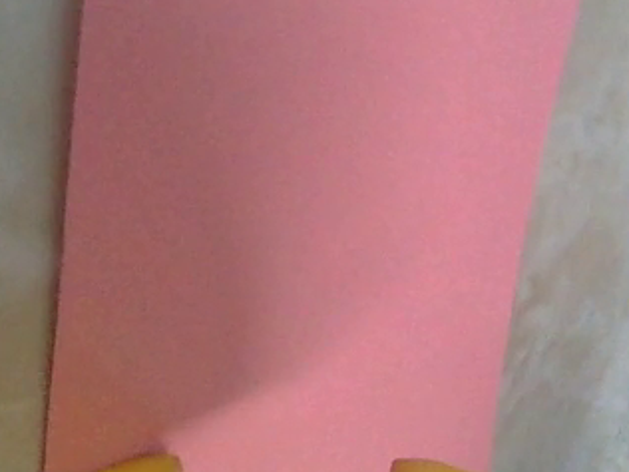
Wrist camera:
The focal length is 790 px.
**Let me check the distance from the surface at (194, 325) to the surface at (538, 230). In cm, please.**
About 9.1 cm.

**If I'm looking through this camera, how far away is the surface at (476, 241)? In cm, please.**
Its depth is about 13.5 cm.

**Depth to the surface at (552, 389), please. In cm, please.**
It's 19.4 cm away.

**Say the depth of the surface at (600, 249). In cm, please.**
Around 18.9 cm.

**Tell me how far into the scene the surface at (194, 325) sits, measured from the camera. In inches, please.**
Its depth is about 3.5 in.

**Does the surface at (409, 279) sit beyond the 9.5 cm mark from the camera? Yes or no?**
yes

